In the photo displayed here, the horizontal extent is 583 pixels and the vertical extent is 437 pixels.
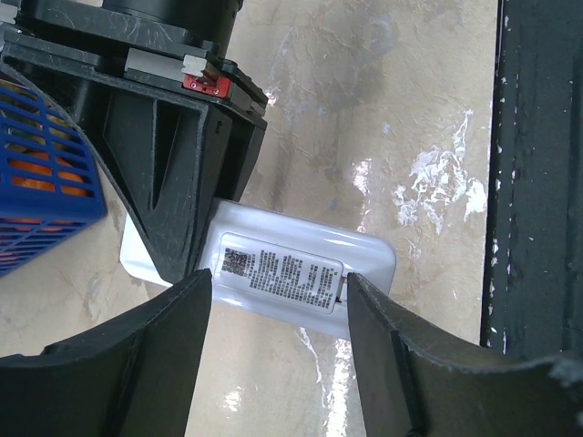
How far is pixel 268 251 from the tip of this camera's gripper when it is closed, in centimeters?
1.2

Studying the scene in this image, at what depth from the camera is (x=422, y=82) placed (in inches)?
10.13

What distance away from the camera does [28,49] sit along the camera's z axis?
143 mm

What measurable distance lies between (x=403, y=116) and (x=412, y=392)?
0.750 ft

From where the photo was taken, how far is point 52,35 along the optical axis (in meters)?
0.147

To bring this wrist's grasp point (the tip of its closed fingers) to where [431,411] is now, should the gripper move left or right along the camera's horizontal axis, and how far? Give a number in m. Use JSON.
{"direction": "right", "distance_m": 0.030}

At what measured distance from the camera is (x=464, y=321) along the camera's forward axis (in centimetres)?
23.0

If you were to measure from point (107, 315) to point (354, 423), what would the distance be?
0.246 metres

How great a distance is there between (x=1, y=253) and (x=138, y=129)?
0.283m

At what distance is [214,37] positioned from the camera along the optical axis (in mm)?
160

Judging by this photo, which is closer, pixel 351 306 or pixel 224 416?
pixel 351 306

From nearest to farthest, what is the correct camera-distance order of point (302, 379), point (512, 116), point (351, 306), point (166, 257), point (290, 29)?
point (351, 306) < point (166, 257) < point (512, 116) < point (302, 379) < point (290, 29)

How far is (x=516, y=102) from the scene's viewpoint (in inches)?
9.09

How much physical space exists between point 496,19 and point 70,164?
37.6 centimetres

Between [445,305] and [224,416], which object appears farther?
[224,416]

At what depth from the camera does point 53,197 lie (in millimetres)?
295

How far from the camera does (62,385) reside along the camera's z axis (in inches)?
2.08

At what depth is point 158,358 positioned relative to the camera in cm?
9.0

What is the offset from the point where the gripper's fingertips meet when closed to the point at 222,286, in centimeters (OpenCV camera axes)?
(-2.5, 0.4, 0.7)

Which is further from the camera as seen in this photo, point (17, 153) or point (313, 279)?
point (17, 153)

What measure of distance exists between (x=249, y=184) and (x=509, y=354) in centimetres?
22.1

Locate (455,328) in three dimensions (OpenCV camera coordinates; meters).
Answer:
(0.104, 0.070, 0.231)

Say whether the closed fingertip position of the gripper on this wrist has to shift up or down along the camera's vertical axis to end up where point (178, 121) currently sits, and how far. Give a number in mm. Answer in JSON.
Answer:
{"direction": "up", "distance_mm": 66}

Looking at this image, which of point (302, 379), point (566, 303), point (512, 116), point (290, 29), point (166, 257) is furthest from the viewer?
point (290, 29)

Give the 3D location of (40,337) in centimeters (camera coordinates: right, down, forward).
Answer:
(-26.9, 12.2, 36.8)

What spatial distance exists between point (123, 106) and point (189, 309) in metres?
0.095

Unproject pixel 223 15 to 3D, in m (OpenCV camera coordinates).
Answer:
(-0.033, -0.093, 0.159)
